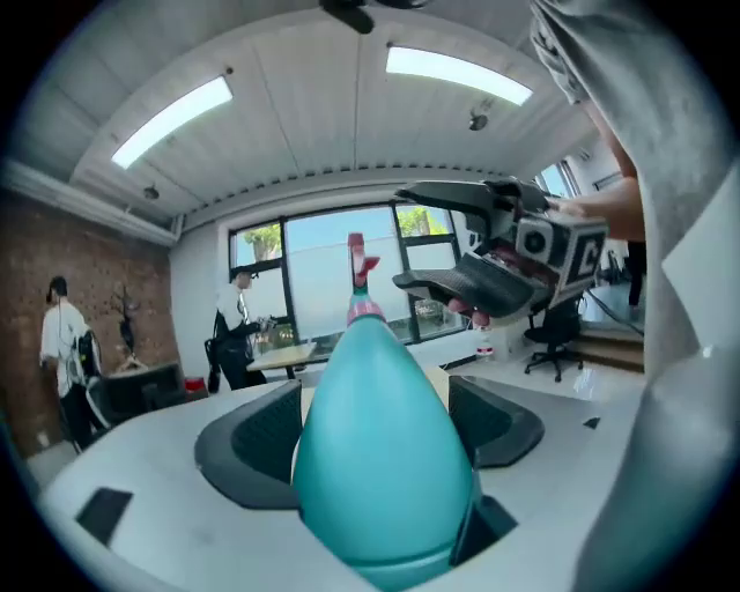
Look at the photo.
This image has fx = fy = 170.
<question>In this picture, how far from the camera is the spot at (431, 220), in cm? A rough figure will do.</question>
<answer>It's roughly 257 cm from the lens.</answer>
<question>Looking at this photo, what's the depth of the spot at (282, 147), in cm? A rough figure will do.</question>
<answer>Its depth is about 140 cm.</answer>
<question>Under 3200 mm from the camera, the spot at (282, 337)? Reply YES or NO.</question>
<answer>YES.</answer>
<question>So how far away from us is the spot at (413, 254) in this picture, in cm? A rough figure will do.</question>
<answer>I'd say 251 cm.</answer>
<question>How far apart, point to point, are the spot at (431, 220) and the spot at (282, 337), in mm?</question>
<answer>It comes to 2883 mm.</answer>
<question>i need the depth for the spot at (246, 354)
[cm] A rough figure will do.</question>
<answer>143 cm.</answer>
